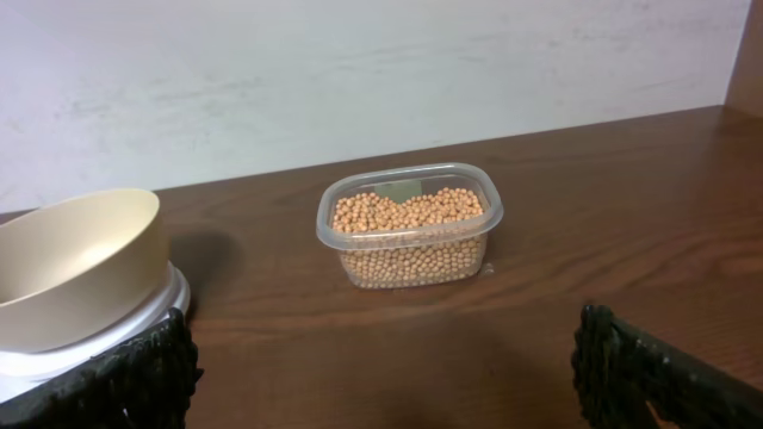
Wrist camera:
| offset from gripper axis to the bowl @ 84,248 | 29.2 cm to the left and 11.8 cm down |
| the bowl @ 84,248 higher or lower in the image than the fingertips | higher |
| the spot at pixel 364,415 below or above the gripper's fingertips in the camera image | below |
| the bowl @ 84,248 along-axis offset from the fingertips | 25.5 cm |
